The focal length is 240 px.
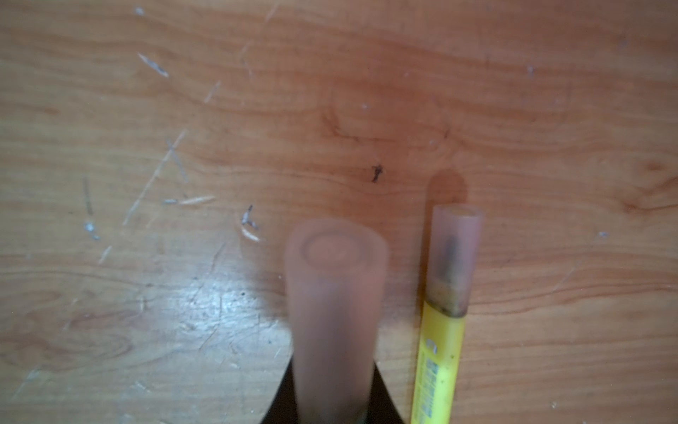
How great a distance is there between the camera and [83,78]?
6.8 centimetres

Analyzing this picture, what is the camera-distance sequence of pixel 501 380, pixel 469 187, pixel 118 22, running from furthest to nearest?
pixel 501 380 > pixel 469 187 > pixel 118 22

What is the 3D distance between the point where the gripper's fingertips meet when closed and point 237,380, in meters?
0.045

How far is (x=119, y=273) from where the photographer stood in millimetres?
85

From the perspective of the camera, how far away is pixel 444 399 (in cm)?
9.6

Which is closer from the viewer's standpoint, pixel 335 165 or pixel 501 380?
pixel 335 165

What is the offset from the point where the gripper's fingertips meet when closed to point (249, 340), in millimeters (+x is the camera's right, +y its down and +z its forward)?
(-32, 1, 3)

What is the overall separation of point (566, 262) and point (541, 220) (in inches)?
0.97

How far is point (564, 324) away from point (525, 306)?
2.5 centimetres

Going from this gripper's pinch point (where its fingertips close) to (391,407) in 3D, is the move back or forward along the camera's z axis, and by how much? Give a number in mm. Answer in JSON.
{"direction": "back", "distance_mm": 31}

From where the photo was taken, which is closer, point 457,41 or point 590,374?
point 457,41

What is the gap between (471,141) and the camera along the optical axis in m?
0.082

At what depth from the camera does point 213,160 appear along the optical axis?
77 mm

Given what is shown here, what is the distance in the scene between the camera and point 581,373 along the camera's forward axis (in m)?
0.120

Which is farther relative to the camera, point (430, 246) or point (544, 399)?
point (544, 399)

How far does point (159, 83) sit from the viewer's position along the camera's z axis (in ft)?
0.230

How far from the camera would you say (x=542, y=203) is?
9.1 centimetres

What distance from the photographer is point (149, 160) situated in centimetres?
7.6

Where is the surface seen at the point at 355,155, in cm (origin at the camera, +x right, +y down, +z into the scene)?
(0.8, -1.6, 8.0)

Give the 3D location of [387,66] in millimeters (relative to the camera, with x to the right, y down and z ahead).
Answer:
(18, -40, 74)

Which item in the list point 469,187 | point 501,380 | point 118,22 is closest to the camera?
point 118,22

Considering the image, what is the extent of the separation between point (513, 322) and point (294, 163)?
116 mm

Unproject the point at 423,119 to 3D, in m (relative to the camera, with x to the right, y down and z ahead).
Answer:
(0.031, -0.026, 0.079)

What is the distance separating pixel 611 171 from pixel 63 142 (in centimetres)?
18.9

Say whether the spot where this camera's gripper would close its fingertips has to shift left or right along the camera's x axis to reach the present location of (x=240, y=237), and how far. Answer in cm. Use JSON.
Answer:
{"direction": "left", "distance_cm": 3.1}

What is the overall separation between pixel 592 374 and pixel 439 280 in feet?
0.369
